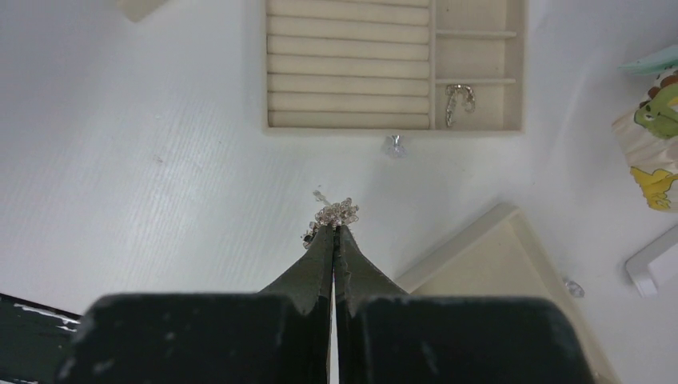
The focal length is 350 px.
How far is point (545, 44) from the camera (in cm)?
33.0
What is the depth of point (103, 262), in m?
0.28
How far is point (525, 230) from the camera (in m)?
0.33
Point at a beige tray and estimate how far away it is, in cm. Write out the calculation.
Position in the image: (365, 56)
Edges: (266, 68), (523, 68)
Apparent size = 523 - 266 = 257 px
Real size ≈ 22.5 cm
Distance = focal length × real size / apparent size = 350 × 22.5 / 257 = 30.6 cm
